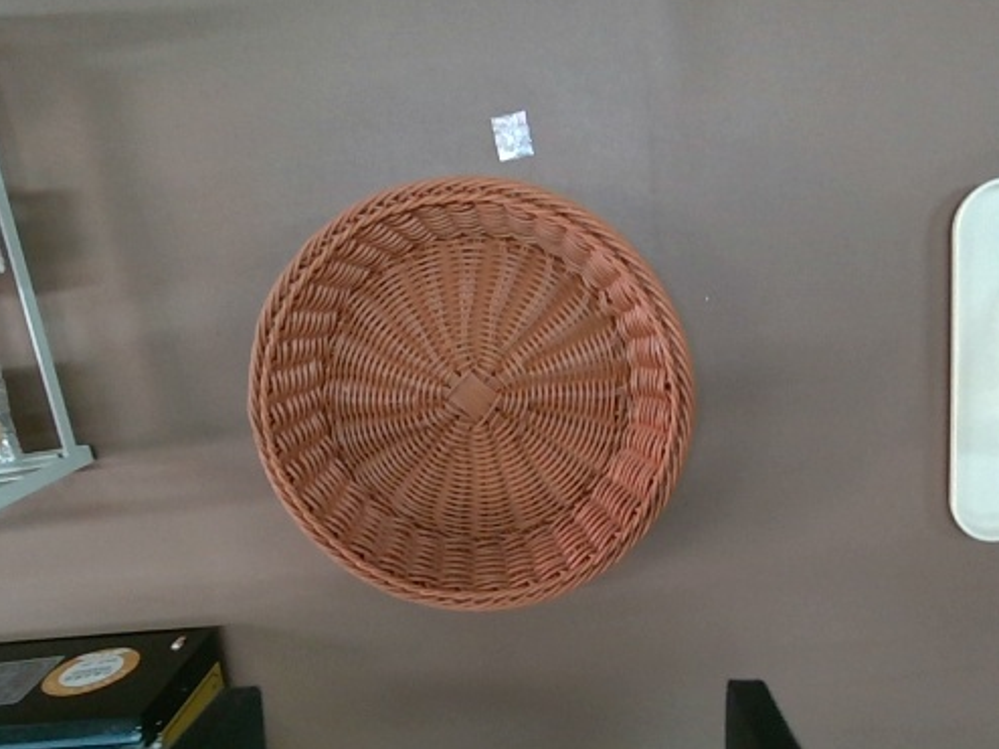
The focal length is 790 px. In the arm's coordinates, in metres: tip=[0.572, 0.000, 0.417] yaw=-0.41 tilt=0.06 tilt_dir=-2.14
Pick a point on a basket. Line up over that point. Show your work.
Basket: pixel (470, 395)
Where the gripper would land: (532, 356)
Error right in the picture ≈ -0.045 m
Error up in the picture ≈ -0.028 m
Picture right, in the arm's axes = (cos(yaw), sin(yaw)) = (cos(-0.41), sin(-0.41)) = (0.917, -0.399)
Picture up, in the arm's axes = (-sin(yaw), cos(yaw)) = (0.399, 0.917)
Move = error right × picture right + error up × picture up = -0.045 × (0.917, -0.399) + (-0.028) × (0.399, 0.917) = (-0.052, -0.008) m
New position = tip + move = (0.572, 0.000) + (-0.052, -0.008) = (0.520, -0.008) m
Length of the move = √((-0.052)² + (-0.008)²) = 0.053 m
Lined up already (within 0.02 m)? 0.053 ≥ 0.02, so no
